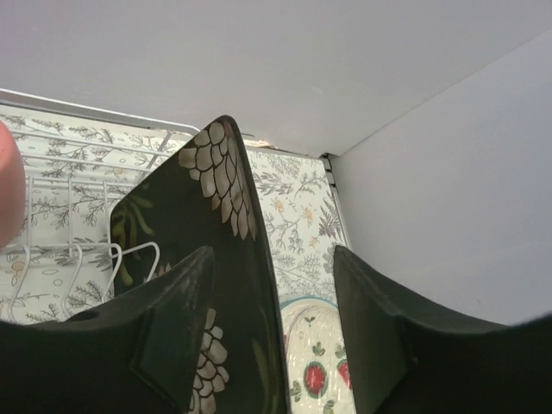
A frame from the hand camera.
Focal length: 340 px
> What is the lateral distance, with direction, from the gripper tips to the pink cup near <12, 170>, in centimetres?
15.2 to the left
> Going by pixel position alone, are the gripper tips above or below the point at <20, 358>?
above
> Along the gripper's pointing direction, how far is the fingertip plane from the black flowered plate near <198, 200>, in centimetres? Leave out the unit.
6.4
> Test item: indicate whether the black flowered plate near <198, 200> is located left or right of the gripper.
left
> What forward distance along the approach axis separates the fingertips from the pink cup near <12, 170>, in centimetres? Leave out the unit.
6.1
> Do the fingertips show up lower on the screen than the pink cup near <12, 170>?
yes
